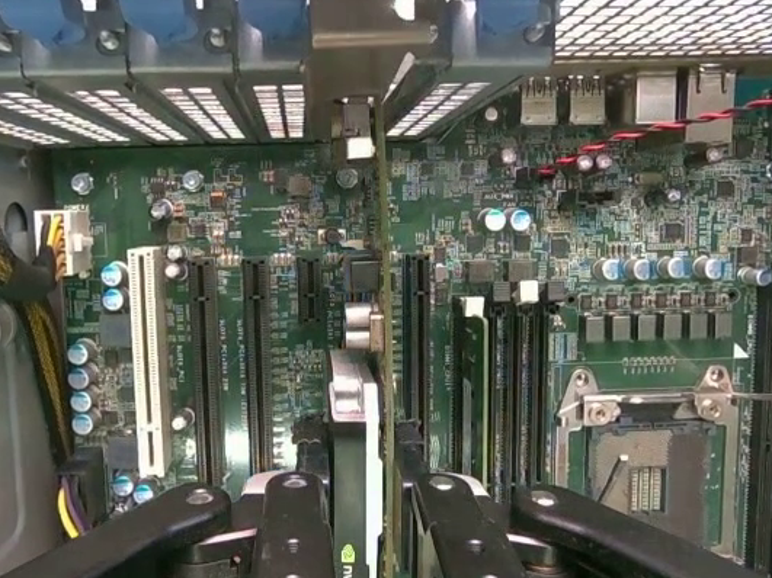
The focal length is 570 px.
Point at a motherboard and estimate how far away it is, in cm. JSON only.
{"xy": [573, 308], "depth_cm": 22.7}
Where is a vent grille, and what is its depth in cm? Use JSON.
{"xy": [618, 18], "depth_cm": 14.7}
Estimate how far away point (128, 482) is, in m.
0.220
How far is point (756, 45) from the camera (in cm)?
17.4
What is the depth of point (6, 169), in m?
0.193
